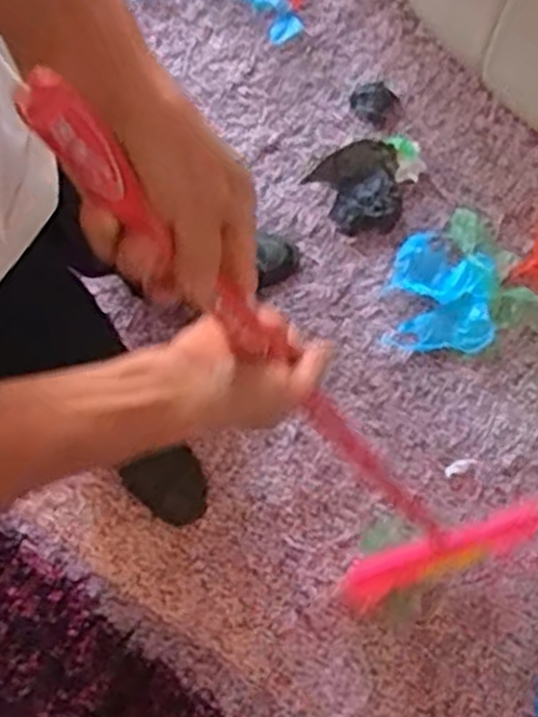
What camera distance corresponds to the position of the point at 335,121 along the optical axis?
4.275 ft

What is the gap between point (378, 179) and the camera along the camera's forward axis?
1.258 metres

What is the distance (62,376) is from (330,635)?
81.7cm

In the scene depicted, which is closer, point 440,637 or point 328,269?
point 440,637

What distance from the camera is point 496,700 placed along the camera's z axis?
110.5 cm

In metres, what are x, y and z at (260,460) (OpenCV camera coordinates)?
(-0.008, 0.150, 1.197)

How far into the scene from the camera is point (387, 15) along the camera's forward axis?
1332 mm

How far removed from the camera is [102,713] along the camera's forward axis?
114.3 centimetres

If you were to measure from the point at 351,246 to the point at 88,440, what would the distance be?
2.897 feet

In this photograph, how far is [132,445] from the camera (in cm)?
44.0

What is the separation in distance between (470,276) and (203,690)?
70.4 cm

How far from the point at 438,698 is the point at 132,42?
3.351ft

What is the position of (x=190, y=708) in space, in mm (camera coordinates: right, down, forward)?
(-104, 483, 1135)

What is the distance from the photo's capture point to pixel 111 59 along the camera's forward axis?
0.343 metres

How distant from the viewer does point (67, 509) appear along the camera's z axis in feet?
3.972

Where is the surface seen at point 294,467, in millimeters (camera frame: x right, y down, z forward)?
(41, 160, 1194)

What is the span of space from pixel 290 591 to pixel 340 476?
0.581ft

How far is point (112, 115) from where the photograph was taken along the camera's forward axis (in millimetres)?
349

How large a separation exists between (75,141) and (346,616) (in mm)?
956
